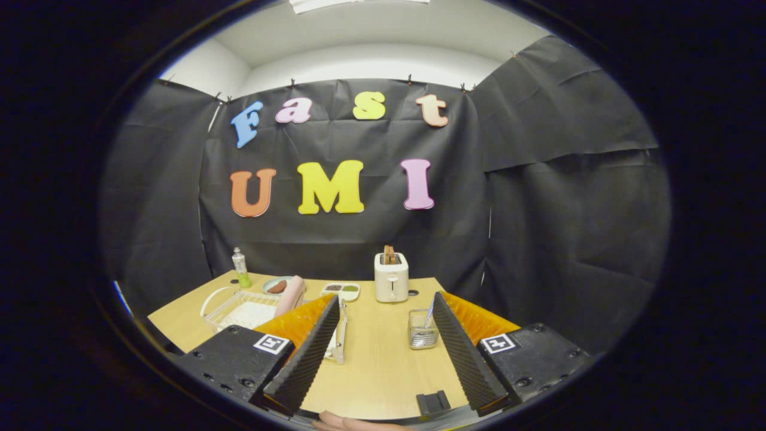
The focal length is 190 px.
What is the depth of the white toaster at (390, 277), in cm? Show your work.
Real size ~ 11.9 cm
Edges: (374, 277), (408, 277)
Size in pixels = 408 - 374 = 34 px
Distance from the camera = focal length * real size / size in pixels = 190 * 11.9 / 34 = 66.5 cm
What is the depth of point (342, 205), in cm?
94.7
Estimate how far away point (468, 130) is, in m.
0.999
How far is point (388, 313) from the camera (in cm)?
57.9
